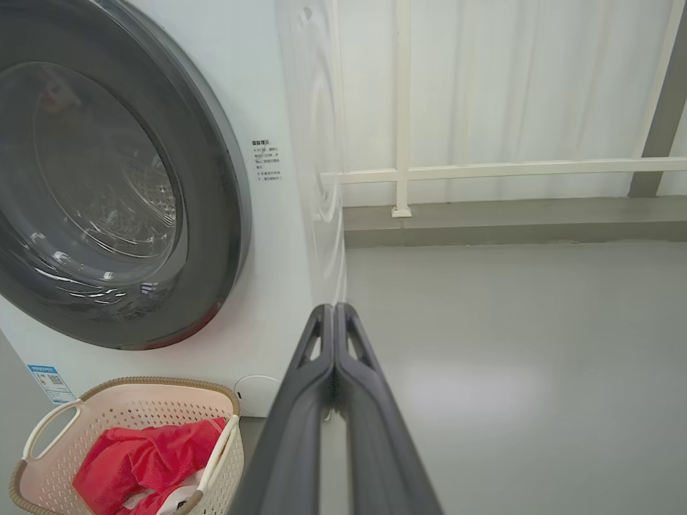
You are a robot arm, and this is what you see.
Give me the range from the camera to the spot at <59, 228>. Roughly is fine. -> The camera is separated from the spot at <59, 228> by 51 cm.
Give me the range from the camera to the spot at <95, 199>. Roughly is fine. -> The camera is separated from the spot at <95, 199> by 48 cm.
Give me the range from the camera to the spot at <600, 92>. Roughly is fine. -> The camera is separated from the spot at <600, 92> by 110 cm.
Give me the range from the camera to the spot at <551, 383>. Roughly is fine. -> The camera is separated from the spot at <551, 383> by 66 cm.
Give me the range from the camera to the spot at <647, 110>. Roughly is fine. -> The camera is separated from the spot at <647, 110> by 111 cm.
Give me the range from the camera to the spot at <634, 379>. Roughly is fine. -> The camera is separated from the spot at <634, 379> by 65 cm.
